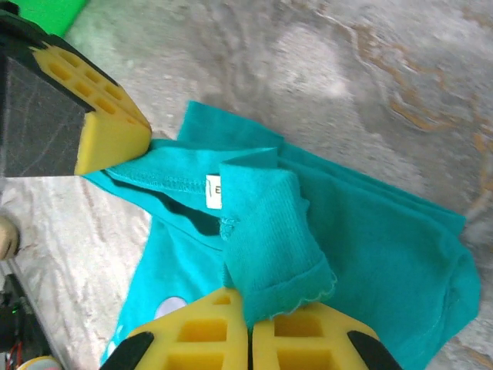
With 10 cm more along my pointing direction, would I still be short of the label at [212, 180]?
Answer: no
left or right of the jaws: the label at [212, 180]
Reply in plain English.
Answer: To bring the tool in line with the label at [212, 180], nudge it left.
